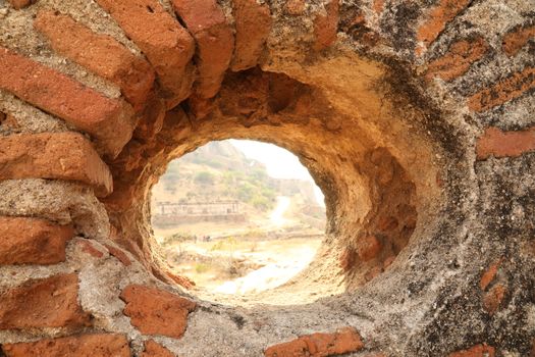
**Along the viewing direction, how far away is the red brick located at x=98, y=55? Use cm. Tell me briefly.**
Roughly 70.0 cm from the viewpoint.

